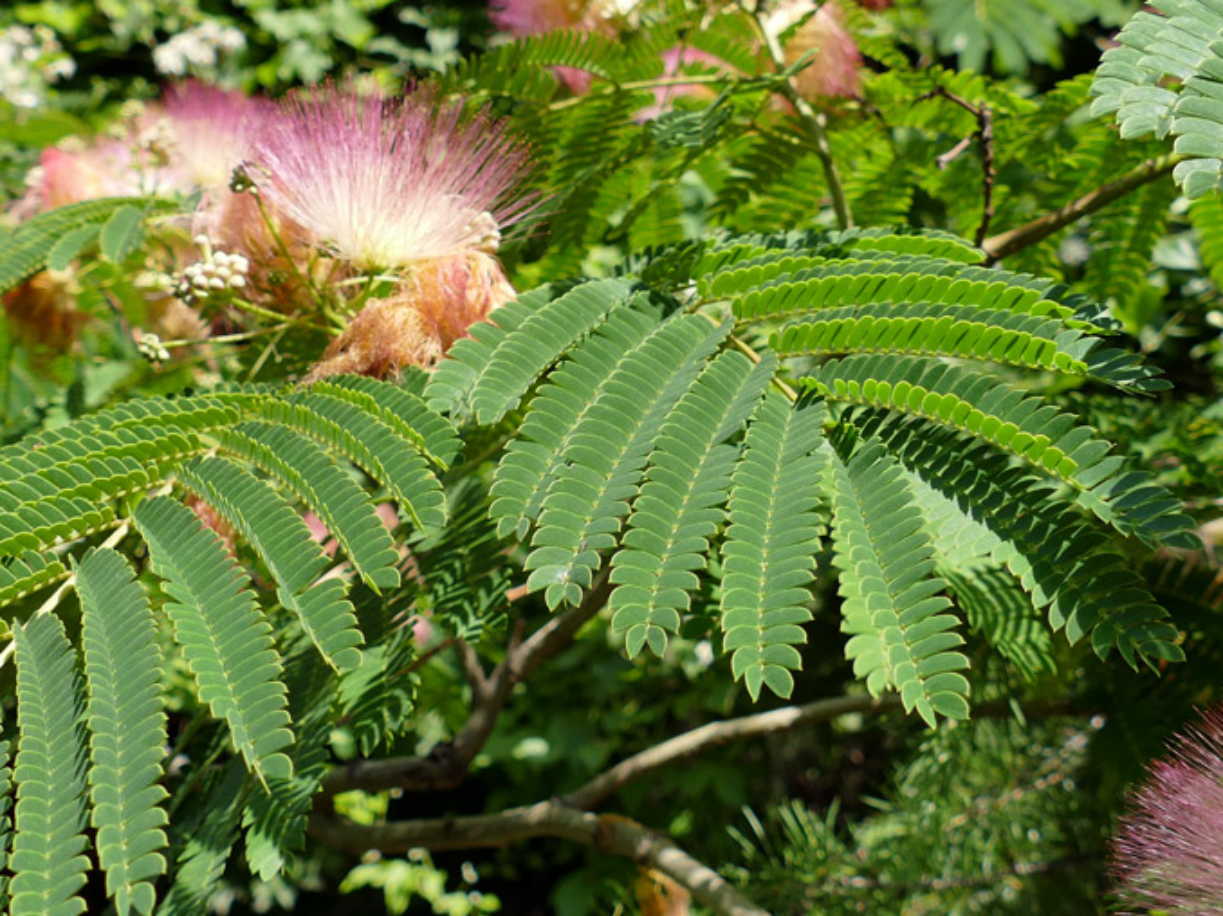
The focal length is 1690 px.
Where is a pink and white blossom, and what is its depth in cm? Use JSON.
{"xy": [390, 174], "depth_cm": 36.2}
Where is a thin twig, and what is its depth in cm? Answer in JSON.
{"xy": [680, 871], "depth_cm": 40.2}
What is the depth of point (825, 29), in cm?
43.1
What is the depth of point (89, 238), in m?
0.393
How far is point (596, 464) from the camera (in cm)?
27.3
